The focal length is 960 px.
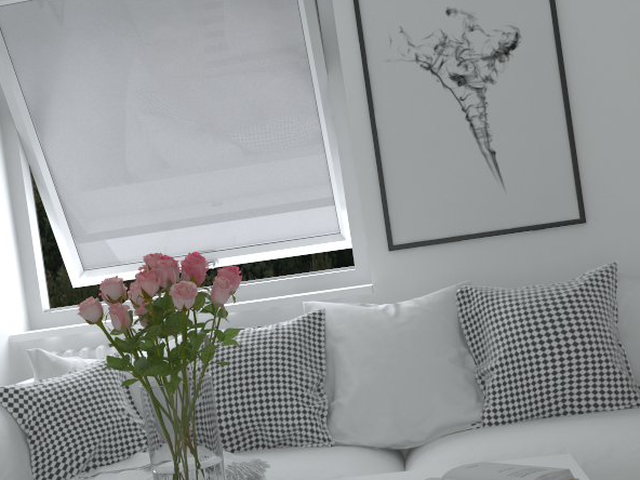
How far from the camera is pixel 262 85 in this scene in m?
3.84

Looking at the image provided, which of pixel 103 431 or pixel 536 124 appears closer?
pixel 103 431

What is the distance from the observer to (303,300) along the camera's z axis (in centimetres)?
357

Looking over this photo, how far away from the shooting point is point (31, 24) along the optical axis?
3.72 metres

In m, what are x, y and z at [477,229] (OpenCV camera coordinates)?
(0.58, -0.04, 3.58)

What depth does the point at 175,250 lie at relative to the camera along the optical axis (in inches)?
166

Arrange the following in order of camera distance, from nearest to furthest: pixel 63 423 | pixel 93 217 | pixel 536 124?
pixel 63 423, pixel 536 124, pixel 93 217

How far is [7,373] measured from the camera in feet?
11.8

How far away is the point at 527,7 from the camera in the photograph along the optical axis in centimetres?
357

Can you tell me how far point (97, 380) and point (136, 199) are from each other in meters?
1.19

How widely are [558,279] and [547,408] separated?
73 centimetres

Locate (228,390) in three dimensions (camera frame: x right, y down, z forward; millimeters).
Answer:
(-301, 497, 3133)

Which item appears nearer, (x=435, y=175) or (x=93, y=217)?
(x=435, y=175)

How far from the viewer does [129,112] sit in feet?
12.8

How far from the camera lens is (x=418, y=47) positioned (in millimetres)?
3603

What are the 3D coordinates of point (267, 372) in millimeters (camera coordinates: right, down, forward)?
(-173, 435, 3131)

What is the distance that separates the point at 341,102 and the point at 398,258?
67 centimetres

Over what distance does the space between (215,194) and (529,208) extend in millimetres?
1316

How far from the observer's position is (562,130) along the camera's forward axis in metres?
3.55

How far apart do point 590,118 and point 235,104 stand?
4.49 feet

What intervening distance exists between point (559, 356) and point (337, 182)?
4.50ft

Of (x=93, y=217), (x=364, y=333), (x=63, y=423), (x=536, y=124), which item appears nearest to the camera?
(x=63, y=423)
